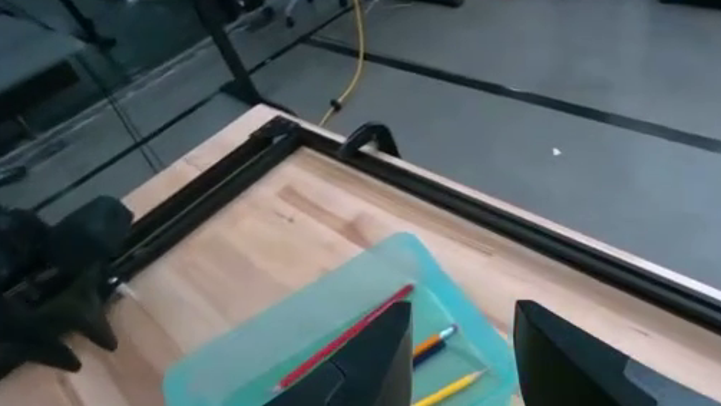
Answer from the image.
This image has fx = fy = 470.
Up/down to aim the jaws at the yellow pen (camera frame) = down
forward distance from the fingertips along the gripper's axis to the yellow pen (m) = 0.243
